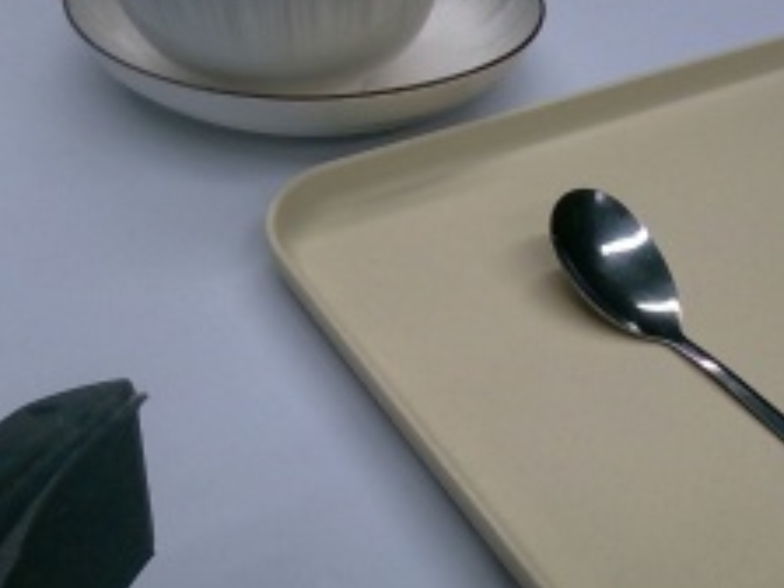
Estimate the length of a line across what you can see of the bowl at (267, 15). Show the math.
Physical size: about 9.4 cm
Edges: (127, 17), (425, 17)
Size in pixels = 425 - 127 = 298 px
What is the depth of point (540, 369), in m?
0.207
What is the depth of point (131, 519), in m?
0.084
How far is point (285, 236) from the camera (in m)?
0.230
